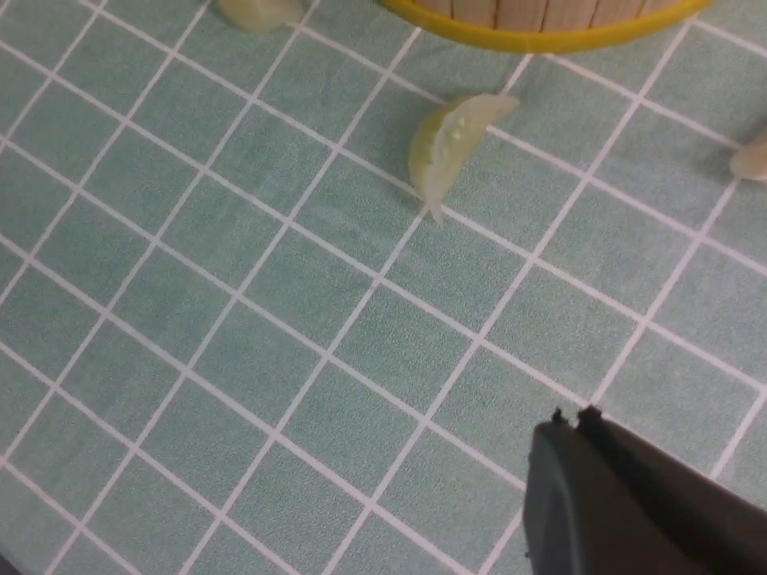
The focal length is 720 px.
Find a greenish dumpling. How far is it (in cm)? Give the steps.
Location: (446, 148)
Edges: (416, 196), (482, 93)
Size in pixels = √((482 − 416)² + (196 − 93)²) = 122 px
Physical size ≈ 4.7 cm
Distance = focal length × physical size ÷ size in pixels = 720 × 4.7 ÷ 122 = 27.7 cm
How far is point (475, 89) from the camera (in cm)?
31.6
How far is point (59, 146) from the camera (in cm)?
35.5
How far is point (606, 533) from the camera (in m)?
0.084
